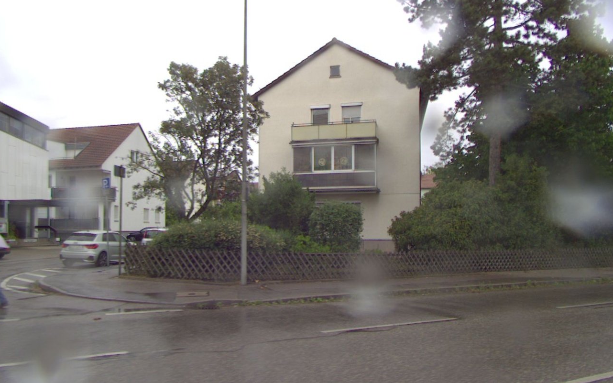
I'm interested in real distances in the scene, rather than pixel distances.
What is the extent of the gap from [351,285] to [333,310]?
3.71 m

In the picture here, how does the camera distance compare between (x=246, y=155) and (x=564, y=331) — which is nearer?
(x=564, y=331)

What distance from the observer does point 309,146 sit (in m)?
26.3

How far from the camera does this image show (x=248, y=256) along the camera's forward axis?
13279mm

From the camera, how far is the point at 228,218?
44.1 feet

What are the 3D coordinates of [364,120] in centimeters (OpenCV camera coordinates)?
(302, -365, 2593)

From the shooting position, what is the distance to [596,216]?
24.2 metres

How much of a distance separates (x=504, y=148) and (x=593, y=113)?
3347 millimetres

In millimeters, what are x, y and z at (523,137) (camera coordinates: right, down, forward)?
(9229, -2187, 21314)

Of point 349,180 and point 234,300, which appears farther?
point 349,180

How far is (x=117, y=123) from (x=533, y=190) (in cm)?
4014

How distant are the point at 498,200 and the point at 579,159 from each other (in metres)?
4.12

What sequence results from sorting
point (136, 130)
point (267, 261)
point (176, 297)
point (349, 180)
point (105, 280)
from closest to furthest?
point (176, 297)
point (105, 280)
point (267, 261)
point (349, 180)
point (136, 130)

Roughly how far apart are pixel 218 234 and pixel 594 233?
1854 centimetres

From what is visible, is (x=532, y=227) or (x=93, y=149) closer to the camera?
(x=532, y=227)

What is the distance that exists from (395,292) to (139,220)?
40.2m

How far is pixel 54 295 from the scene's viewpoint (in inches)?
398

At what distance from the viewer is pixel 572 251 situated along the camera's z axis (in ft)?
67.0

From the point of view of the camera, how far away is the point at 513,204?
18.7m

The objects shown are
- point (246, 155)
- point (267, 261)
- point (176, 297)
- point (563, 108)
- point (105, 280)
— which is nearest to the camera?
point (176, 297)

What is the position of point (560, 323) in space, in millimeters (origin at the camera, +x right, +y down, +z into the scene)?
(4048, 2054, 7887)

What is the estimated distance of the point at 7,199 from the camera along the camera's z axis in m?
28.2

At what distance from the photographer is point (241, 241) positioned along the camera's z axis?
12.6 meters
